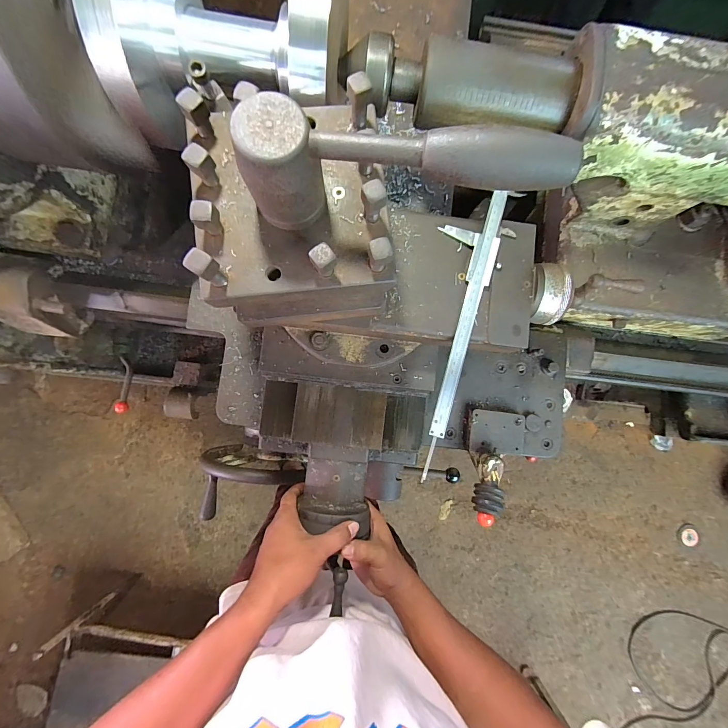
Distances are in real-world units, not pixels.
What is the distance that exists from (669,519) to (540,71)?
181.2cm

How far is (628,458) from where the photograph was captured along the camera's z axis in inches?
55.46

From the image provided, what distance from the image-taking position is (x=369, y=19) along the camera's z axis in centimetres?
46.3

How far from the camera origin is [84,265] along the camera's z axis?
0.522m

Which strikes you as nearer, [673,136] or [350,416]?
[673,136]

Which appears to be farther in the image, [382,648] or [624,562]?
[624,562]

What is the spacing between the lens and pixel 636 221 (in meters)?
0.431

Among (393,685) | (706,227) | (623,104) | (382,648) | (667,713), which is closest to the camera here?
(623,104)

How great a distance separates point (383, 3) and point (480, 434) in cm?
60.5

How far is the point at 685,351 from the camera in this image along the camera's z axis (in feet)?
1.812

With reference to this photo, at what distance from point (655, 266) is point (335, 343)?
45.2 cm

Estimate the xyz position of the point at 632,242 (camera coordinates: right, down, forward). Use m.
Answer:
(0.374, -0.170, 0.463)

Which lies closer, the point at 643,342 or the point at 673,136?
the point at 673,136

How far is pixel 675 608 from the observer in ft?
4.480

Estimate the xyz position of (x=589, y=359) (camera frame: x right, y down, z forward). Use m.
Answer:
(0.336, -0.007, 0.501)

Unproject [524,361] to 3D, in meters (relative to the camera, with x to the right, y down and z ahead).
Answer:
(0.231, -0.004, 0.485)

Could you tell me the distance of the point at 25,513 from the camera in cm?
136.6

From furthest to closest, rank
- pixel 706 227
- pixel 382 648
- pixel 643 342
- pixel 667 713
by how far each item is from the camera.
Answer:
pixel 667 713, pixel 643 342, pixel 706 227, pixel 382 648

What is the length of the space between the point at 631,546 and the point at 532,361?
1450 mm

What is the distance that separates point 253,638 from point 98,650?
1.163 metres

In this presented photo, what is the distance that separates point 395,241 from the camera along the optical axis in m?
0.369

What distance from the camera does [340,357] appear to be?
410 millimetres

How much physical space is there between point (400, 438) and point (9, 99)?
482 mm
